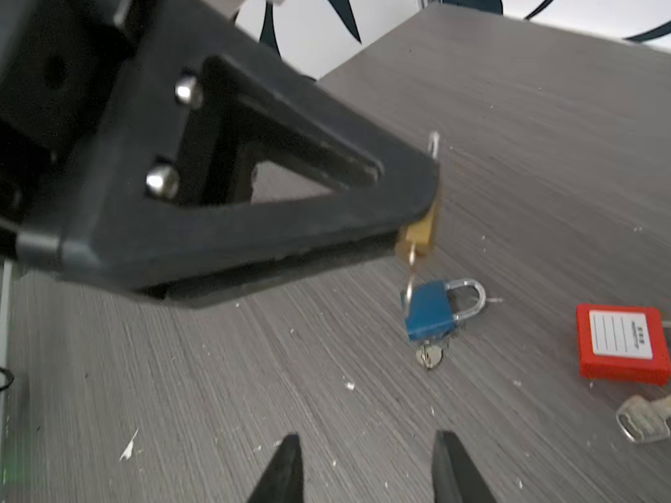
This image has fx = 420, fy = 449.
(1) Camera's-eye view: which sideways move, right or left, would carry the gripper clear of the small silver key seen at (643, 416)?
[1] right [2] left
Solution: [2] left
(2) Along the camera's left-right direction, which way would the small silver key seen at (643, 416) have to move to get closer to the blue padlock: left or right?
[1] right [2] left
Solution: [2] left
